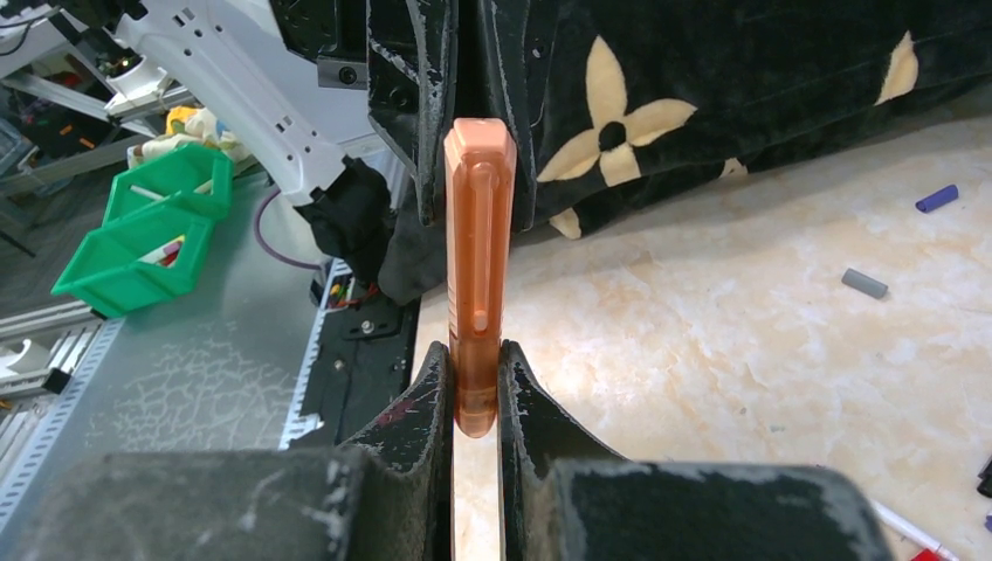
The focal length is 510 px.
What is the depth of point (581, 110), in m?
0.443
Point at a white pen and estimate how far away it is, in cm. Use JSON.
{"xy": [897, 523], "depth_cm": 31.5}
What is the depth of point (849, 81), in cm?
41.3
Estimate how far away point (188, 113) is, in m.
0.865
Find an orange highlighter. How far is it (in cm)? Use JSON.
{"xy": [480, 149], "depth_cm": 9.4}
